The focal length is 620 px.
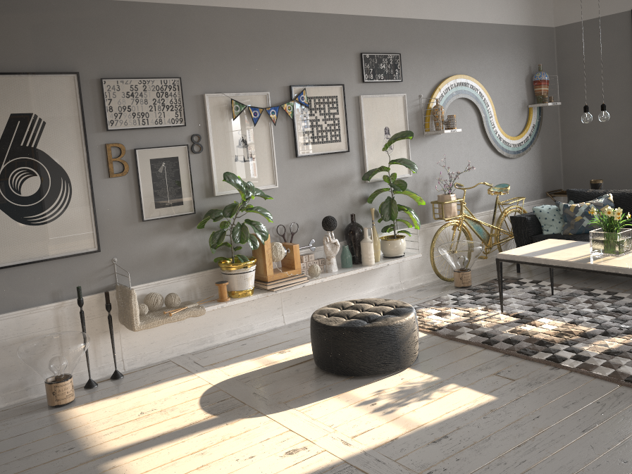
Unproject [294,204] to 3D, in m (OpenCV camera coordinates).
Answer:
(-0.18, -0.28, 5.31)

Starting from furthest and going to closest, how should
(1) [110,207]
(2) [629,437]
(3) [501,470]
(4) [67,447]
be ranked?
(1) [110,207] > (4) [67,447] > (2) [629,437] > (3) [501,470]

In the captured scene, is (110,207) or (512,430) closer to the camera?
(512,430)

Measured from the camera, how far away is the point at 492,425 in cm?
325

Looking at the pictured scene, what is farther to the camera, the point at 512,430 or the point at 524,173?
the point at 524,173

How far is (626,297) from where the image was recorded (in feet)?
16.9

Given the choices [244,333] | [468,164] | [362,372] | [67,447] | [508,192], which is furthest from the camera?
[508,192]

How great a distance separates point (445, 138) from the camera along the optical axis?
6.36 metres

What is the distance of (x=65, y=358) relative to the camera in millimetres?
3852

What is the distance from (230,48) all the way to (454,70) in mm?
2622

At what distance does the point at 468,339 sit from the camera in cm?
449

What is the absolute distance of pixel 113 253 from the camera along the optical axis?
4.43 meters

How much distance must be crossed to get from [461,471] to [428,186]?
3783 mm

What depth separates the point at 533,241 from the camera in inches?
246

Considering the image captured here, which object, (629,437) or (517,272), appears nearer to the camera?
(629,437)

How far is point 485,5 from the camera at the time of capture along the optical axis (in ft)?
21.6

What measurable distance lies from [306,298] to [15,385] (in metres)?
2.33

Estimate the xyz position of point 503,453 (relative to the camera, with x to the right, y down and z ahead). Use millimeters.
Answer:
(870, 1004, 2962)

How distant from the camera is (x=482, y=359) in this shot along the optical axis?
4.14m

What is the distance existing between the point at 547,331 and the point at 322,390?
175 cm

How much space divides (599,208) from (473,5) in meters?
2.47

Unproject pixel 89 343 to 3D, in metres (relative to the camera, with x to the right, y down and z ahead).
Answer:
(-1.44, 0.67, 4.02)

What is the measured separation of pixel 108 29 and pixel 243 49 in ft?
3.54
